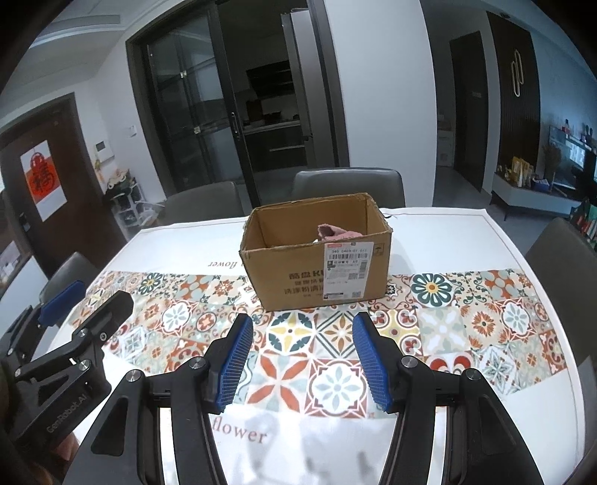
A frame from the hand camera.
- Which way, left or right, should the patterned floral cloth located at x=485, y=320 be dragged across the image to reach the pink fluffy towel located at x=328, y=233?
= left
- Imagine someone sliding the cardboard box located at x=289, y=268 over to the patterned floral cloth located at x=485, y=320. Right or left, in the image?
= right
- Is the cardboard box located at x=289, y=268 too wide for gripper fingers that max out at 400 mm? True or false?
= False.
